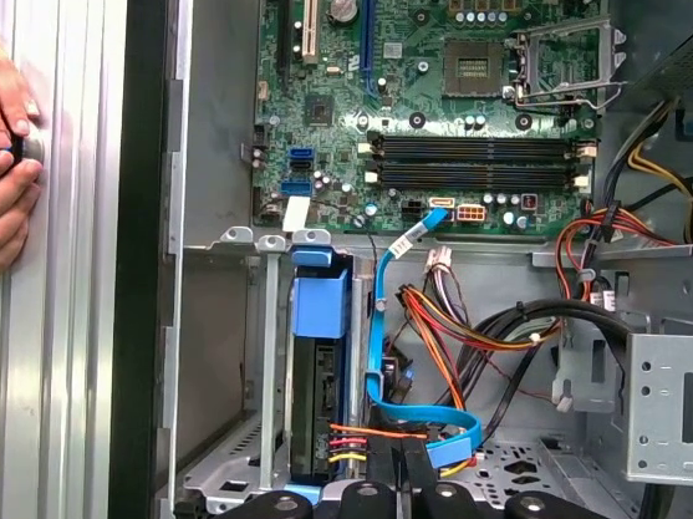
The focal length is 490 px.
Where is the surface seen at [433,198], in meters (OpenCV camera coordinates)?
(0.062, -0.043, 0.346)

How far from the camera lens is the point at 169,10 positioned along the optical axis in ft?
0.709

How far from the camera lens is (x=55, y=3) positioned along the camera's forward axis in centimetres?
41.3

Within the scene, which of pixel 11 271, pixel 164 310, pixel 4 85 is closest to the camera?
pixel 164 310

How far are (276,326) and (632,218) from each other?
230 millimetres

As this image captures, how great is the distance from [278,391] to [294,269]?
0.058 meters

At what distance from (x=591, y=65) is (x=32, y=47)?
0.439 m

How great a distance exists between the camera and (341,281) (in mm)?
220

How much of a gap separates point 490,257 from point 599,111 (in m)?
0.130

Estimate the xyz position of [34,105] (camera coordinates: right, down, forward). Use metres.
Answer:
(-0.252, -0.125, 0.406)

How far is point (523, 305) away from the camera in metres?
0.302

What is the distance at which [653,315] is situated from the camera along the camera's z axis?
0.247 meters

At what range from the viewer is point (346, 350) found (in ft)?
0.752

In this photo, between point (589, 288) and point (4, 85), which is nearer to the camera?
point (589, 288)

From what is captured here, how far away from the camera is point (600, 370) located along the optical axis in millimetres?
293

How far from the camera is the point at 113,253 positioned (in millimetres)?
405

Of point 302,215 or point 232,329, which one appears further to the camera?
point 232,329

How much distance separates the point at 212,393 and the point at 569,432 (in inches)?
9.94

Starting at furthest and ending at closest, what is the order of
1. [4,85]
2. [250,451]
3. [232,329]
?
[4,85]
[232,329]
[250,451]

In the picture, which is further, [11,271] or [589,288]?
[11,271]

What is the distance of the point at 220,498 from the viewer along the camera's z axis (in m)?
0.223

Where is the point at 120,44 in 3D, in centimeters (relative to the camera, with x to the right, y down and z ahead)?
(-18.3, -17.4, 40.5)

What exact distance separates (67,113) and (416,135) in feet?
0.937
